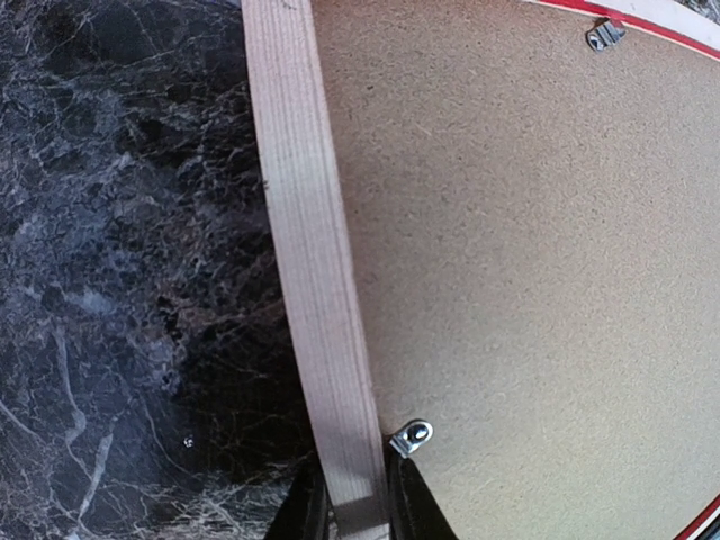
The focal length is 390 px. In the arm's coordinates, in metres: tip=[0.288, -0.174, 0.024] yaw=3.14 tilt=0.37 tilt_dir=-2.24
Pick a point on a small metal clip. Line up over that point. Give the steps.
Small metal clip: pixel (416, 432)
Going straight down, the gripper lands at: (350, 453)
Offset right in the image: about 0.019 m
Offset up in the image: about 0.006 m
Image right, in the arm's axes = (cos(yaw), sin(yaw)) = (cos(3.14), sin(3.14)) = (-1.000, 0.002)
Image up, in the arm's axes = (-sin(yaw), cos(yaw)) = (-0.002, -1.000)
Move = offset right * image right + offset up * image up = 0.019 * (-1.000, 0.002) + 0.006 * (-0.002, -1.000) = (-0.019, -0.006) m
New position = tip + move = (0.288, -0.174) + (-0.019, -0.006) = (0.269, -0.180) m
Length of the move = sqrt((-0.019)^2 + (-0.006)^2) = 0.01992 m
Lined up already (within 0.02 m)? 0.01992 < 0.02, so yes
